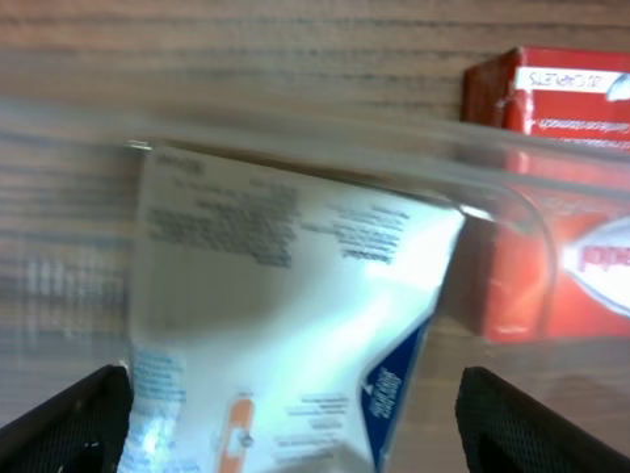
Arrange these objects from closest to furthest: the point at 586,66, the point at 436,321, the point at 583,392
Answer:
1. the point at 586,66
2. the point at 436,321
3. the point at 583,392

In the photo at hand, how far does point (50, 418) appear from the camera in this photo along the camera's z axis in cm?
6.6

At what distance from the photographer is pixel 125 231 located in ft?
0.455

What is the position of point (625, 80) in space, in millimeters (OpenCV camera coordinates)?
(89, -45, 127)

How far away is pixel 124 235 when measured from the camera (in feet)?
0.455

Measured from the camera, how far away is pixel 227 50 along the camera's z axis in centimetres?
13.3

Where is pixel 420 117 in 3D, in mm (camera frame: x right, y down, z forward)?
(36, -41, 149)

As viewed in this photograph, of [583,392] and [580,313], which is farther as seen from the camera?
[583,392]

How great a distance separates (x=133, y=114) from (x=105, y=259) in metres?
0.049

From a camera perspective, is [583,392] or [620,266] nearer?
[620,266]

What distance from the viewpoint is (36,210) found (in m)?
0.132

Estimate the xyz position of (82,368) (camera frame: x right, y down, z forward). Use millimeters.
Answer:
(-83, 47, 146)

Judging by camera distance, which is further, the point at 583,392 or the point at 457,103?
the point at 583,392

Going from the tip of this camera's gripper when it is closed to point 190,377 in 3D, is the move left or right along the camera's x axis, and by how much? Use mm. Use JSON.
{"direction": "left", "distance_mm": 26}

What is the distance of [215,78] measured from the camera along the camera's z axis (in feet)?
0.442

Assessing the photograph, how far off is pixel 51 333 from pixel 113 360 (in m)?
0.023

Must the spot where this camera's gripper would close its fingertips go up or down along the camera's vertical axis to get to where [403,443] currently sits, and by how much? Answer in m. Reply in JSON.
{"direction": "down", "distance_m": 0.050}

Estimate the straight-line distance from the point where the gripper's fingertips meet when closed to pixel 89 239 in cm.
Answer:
8.7

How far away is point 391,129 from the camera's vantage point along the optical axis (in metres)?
0.148

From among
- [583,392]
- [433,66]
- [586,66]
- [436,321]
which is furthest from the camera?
[583,392]

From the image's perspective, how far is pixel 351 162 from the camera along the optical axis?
0.148 m

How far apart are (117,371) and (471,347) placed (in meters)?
0.134

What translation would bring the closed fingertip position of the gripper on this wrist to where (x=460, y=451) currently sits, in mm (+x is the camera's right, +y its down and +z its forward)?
(67, 56, 88)

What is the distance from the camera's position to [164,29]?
129 mm

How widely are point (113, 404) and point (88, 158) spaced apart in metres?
0.081

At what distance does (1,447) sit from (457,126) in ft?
0.489

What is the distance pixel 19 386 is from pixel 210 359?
8.7cm
